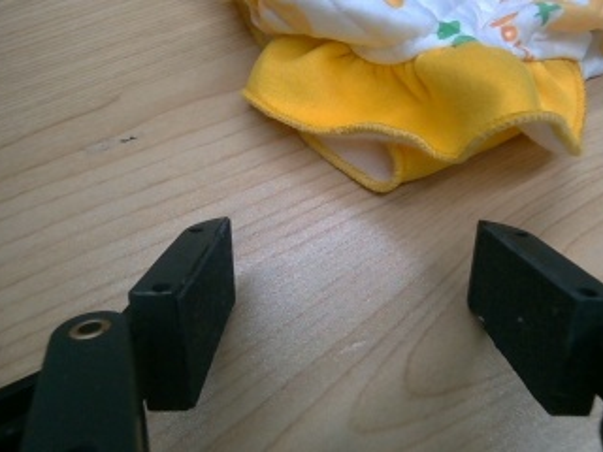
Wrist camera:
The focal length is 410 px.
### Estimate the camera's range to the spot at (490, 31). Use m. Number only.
0.118

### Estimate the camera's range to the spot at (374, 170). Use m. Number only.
0.122

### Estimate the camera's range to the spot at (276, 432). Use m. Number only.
0.091

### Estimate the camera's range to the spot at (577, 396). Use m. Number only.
0.065

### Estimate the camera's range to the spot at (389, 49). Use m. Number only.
0.114

